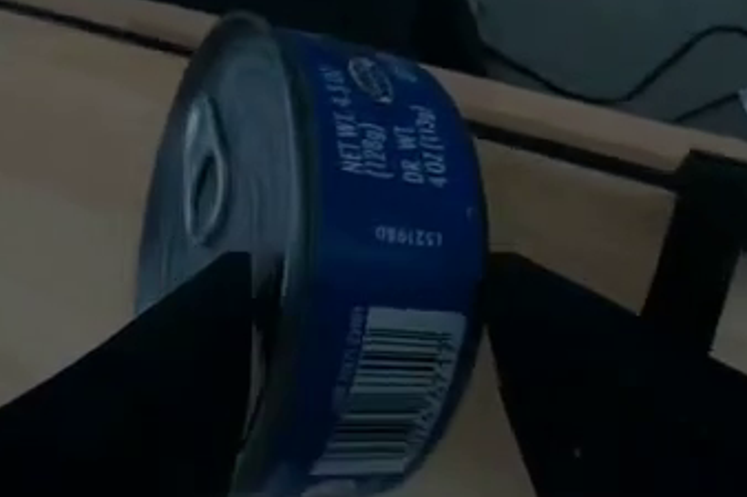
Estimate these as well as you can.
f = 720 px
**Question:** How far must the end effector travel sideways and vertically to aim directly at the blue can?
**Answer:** The offset is 0.006 meters left and 0.008 meters up.

